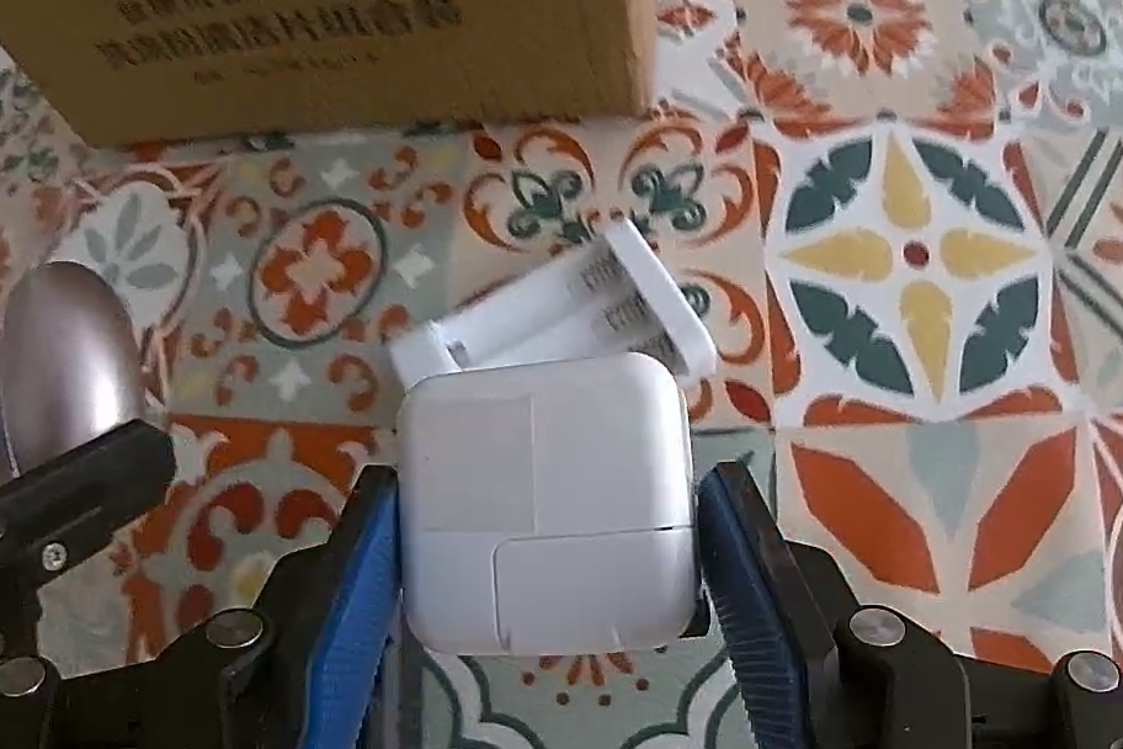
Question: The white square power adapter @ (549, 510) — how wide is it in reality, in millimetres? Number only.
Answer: 42

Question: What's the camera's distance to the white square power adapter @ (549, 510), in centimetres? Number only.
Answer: 10.3

